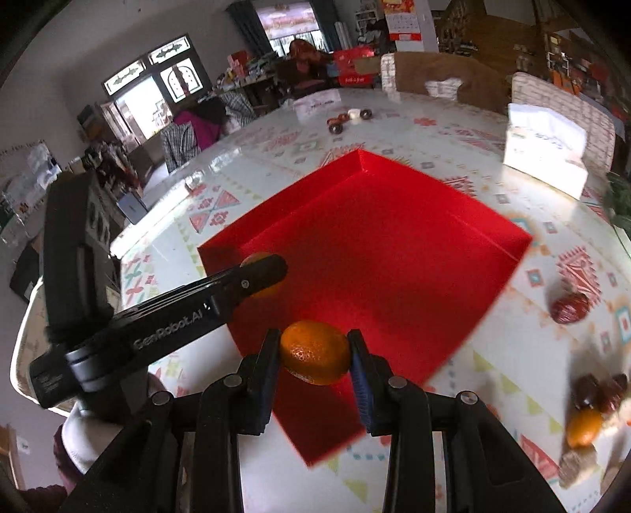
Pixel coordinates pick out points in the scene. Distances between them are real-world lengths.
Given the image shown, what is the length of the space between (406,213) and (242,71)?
429.0 cm

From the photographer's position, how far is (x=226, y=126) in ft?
3.00

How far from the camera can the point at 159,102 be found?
3137 millimetres

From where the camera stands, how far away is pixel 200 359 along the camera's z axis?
197mm

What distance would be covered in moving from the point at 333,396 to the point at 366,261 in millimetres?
116

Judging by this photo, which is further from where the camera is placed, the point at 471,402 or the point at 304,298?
the point at 304,298

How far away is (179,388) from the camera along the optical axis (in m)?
0.18

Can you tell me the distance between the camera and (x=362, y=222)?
23.8cm

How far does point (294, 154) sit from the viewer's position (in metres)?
0.39

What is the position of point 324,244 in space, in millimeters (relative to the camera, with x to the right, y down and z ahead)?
(12, -27, 234)

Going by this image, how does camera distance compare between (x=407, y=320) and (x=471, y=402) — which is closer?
(x=471, y=402)

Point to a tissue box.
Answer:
[544,157]

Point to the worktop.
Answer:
(513, 414)

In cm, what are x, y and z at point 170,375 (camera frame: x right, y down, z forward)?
(-14.0, 10.2, 19.4)

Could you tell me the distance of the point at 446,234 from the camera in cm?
20.0

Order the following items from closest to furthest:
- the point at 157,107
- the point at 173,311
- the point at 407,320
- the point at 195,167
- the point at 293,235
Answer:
the point at 173,311
the point at 407,320
the point at 293,235
the point at 195,167
the point at 157,107

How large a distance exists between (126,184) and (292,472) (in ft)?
13.19

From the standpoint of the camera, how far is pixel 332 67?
2465 millimetres

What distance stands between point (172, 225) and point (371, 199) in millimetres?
337
